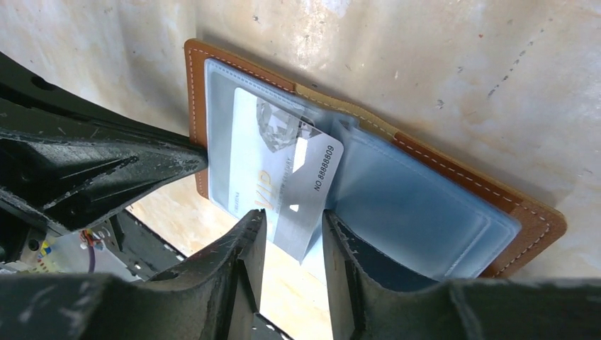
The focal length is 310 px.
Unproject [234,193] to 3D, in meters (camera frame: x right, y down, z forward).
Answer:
(-0.037, 0.012, 0.174)

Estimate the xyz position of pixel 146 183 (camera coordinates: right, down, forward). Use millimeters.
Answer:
(-86, 6, 169)

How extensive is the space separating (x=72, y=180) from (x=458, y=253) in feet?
0.580

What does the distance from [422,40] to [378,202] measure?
0.059m

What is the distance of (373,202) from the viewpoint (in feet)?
0.397

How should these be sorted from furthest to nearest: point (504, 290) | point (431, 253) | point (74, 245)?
point (74, 245), point (431, 253), point (504, 290)

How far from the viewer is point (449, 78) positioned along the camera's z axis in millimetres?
96

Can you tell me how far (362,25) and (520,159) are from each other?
0.067 m

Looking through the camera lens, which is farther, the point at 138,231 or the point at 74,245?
the point at 74,245

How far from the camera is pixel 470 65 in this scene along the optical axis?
0.091 m

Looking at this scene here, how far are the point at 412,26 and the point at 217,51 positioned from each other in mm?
81

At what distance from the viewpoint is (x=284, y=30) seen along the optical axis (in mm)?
119

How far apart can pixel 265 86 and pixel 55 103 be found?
0.098m

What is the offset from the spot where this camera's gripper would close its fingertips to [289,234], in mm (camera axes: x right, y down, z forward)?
(-2, 14, 18)

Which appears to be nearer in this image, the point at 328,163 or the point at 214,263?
the point at 214,263

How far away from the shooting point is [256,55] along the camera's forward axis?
0.433ft

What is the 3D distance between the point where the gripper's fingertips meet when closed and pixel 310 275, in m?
0.062

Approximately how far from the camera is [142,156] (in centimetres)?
15.5

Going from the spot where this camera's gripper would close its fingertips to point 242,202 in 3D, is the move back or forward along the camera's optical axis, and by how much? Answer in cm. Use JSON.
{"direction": "forward", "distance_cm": 2.6}

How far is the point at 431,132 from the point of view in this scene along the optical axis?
0.108 metres

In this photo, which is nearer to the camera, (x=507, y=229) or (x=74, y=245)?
(x=507, y=229)

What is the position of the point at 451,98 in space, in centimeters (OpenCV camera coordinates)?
(4.9, -2.4, 9.9)

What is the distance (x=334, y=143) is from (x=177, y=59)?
101 mm

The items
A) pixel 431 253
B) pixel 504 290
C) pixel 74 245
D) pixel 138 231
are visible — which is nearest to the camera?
pixel 504 290

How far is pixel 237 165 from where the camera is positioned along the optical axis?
6.25 inches

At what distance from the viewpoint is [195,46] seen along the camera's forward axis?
13.7 cm

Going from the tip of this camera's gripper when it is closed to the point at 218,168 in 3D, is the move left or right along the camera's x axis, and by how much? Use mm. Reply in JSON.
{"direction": "left", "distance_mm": 42}
